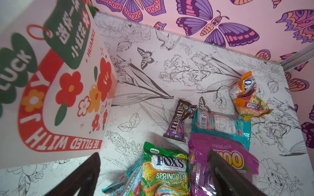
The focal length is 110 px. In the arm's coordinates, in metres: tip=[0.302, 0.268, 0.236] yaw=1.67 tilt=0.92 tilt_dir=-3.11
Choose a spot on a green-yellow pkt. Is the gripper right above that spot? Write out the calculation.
Green-yellow pkt: pixel (164, 171)
Going straight down, the gripper lands at: (147, 155)
Gap right in the image ≈ 0.041 m
Gap up in the image ≈ -0.031 m
Image right, in the arm's axes = (cos(yaw), sin(yaw)) = (cos(1.67), sin(1.67)) = (-0.099, 0.995)
Image up, in the arm's axes = (-sin(yaw), cos(yaw)) = (-0.995, -0.099)
Move = gap right × image right + gap up × image up = 0.041 × (-0.099, 0.995) + (-0.031) × (-0.995, -0.099) = (0.027, 0.044) m
Target = tip + move = (0.302, 0.268) + (0.027, 0.044) = (0.329, 0.312) m
Distance to move = √(0.027² + 0.044²) = 0.052 m
Lined up (within 0.02 m)? 0.052 ≥ 0.02, so no
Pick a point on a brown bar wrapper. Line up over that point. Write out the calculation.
Brown bar wrapper: pixel (177, 120)
Going straight down, the gripper lands at: (147, 155)
Gap right in the image ≈ 0.080 m
Gap up in the image ≈ 0.081 m
Image right, in the arm's axes = (cos(yaw), sin(yaw)) = (cos(1.67), sin(1.67)) = (-0.099, 0.995)
Image up, in the arm's axes = (-sin(yaw), cos(yaw)) = (-0.995, -0.099)
Move = gap right × image right + gap up × image up = 0.080 × (-0.099, 0.995) + 0.081 × (-0.995, -0.099) = (-0.089, 0.072) m
Target = tip + move = (0.302, 0.268) + (-0.089, 0.072) = (0.213, 0.340) m
Distance to move = √((-0.089)² + 0.072²) = 0.114 m
Already lined up (within 0.02 m)? 0.114 ≥ 0.02, so no
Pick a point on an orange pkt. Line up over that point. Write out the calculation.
Orange pkt: pixel (247, 99)
Going straight down, the gripper lands at: (147, 155)
Gap right in the image ≈ 0.306 m
Gap up in the image ≈ 0.147 m
Image right, in the arm's axes = (cos(yaw), sin(yaw)) = (cos(1.67), sin(1.67)) = (-0.099, 0.995)
Image up, in the arm's axes = (-sin(yaw), cos(yaw)) = (-0.995, -0.099)
Move = gap right × image right + gap up × image up = 0.306 × (-0.099, 0.995) + 0.147 × (-0.995, -0.099) = (-0.177, 0.290) m
Target = tip + move = (0.302, 0.268) + (-0.177, 0.290) = (0.125, 0.558) m
Distance to move = √((-0.177)² + 0.290²) = 0.340 m
Already lined up (within 0.02 m)? 0.340 ≥ 0.02, so no
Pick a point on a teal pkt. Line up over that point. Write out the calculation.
Teal pkt: pixel (221, 124)
Going straight down, the gripper lands at: (147, 155)
Gap right in the image ≈ 0.212 m
Gap up in the image ≈ 0.077 m
Image right, in the arm's axes = (cos(yaw), sin(yaw)) = (cos(1.67), sin(1.67)) = (-0.099, 0.995)
Image up, in the arm's axes = (-sin(yaw), cos(yaw)) = (-0.995, -0.099)
Move = gap right × image right + gap up × image up = 0.212 × (-0.099, 0.995) + 0.077 × (-0.995, -0.099) = (-0.098, 0.203) m
Target = tip + move = (0.302, 0.268) + (-0.098, 0.203) = (0.204, 0.471) m
Distance to move = √((-0.098)² + 0.203²) = 0.225 m
Already lined up (within 0.02 m)? 0.225 ≥ 0.02, so no
